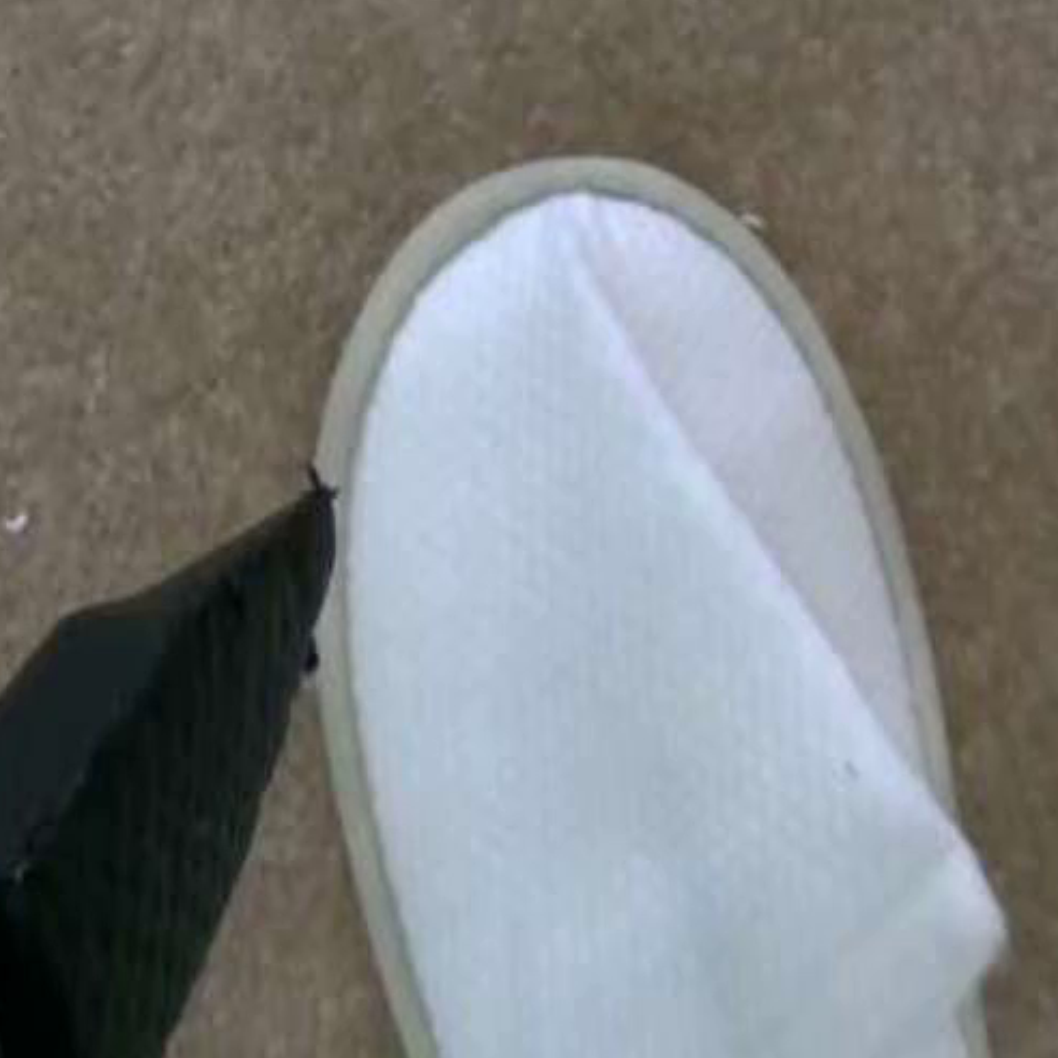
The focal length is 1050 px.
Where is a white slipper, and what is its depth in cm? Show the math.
Location: (616, 508)
Edges: (338, 794), (926, 645)
Span in the image = sqrt((926 - 338)**2 + (794 - 645)**2) = 607 px
True span ~ 12.2 cm
Depth = focal length * true span / span in the image = 1050 * 12.2 / 607 = 21.1 cm
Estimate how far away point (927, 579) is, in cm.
22.6
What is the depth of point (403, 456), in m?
0.21
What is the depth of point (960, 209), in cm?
24.0
